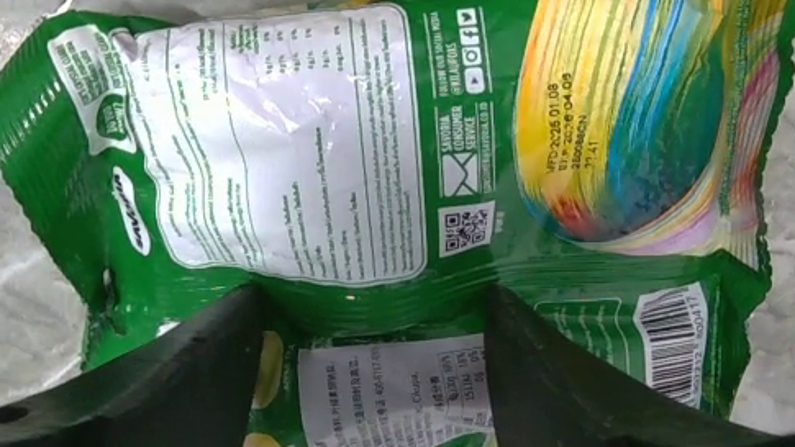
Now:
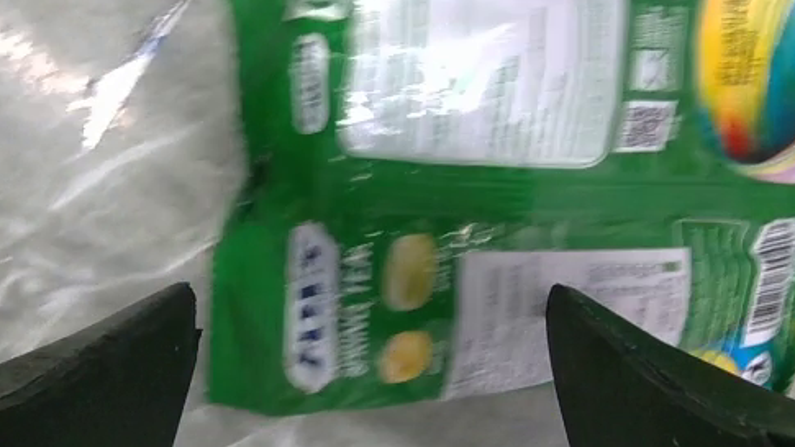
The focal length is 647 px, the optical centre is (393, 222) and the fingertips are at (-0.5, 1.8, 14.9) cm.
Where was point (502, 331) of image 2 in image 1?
[352, 427]
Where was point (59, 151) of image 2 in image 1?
out of view
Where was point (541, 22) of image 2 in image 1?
[318, 144]
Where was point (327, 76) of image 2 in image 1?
[136, 205]
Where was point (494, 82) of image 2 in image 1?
[281, 209]
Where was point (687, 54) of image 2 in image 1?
[500, 152]
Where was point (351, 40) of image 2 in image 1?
[146, 173]
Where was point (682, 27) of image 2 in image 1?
[489, 124]
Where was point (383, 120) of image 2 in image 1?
[197, 242]
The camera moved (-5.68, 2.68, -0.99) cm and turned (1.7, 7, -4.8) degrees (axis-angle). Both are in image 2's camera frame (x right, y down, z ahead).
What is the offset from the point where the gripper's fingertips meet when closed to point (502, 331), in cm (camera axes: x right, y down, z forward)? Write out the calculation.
In image 1: (352, 427)
Lens distortion: small
With the camera's turn undone = (352, 427) rotated by (-1.7, -7, 4.8) degrees = (252, 444)
Shift in x = 252 - 502 = -250 px
Pixels from centre = 252 - 393 = -141 px
Depth = (focal length * move right - pixels from centre * move ahead) / shift = (647 * (-5.68) - (-141) * (-0.99)) / (-250) = (-3674.96 - 139.59) / (-250) = -3814.55 / (-250) = 15.3 cm
Right of the camera = (x - centre x) * depth / focal length = (502 - 393) * 15.3 / 647 = 2.6 cm
Down from the camera = (y - centre y) * depth / focal length = (331 - 222) * 15.3 / 647 = 2.6 cm
Offset = (right, down, depth) - fingertips = (2.6, 2.6, 15.3) - (-0.5, 1.8, 14.9) = (3.1, 0.8, 0.4) cm
Is that point where the fingertips would close? maybe
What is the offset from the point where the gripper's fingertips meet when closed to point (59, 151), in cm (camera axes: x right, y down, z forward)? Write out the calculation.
In image 1: out of view, so can't triangulate
Depth by eye: about 15.3 cm
Right of the camera = (x - centre x) * depth / focal length = (59 - 393) * 15.3 / 647 = -7.9 cm
Down from the camera = (y - centre y) * depth / focal length = (151 - 222) * 15.3 / 647 = -1.7 cm
Offset = (right, down, depth) - fingertips = (-7.9, -1.7, 15.3) - (-0.5, 1.8, 14.9) = (-7.4, -3.5, 0.4) cm
Is that point where the fingertips would close? no
